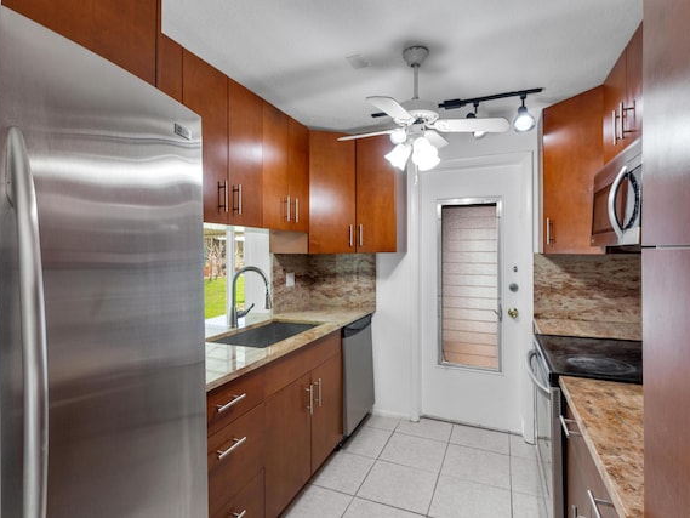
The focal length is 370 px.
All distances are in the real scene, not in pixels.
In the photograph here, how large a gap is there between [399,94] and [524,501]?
8.26 ft

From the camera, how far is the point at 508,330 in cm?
290

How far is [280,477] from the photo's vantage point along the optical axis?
1.92 metres

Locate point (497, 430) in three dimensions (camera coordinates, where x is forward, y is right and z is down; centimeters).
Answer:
(295, 122, 136)

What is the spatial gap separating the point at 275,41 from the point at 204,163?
0.65 m

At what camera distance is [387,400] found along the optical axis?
10.5 ft

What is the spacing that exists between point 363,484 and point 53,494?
2004 mm

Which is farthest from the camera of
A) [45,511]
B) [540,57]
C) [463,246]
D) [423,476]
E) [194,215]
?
[463,246]

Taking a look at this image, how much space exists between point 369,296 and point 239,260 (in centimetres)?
114

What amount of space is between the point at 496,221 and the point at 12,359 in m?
2.95

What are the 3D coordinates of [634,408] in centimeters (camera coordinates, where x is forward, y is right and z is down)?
(126, 98, 51)

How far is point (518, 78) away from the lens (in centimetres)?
209

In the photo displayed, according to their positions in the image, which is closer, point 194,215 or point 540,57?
point 194,215

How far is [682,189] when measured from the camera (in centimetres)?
50

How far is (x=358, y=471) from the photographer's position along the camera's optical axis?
2405 mm

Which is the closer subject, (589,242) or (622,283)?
(589,242)

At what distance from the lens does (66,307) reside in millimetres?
649

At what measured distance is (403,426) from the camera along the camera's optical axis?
9.91 ft

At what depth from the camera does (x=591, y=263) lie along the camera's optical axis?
2646 millimetres

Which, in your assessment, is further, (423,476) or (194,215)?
(423,476)

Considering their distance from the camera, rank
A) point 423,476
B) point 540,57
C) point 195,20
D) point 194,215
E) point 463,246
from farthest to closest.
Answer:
1. point 463,246
2. point 423,476
3. point 540,57
4. point 195,20
5. point 194,215

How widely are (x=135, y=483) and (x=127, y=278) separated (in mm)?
452

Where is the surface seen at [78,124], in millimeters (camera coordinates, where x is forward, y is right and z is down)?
(682, -496, -250)
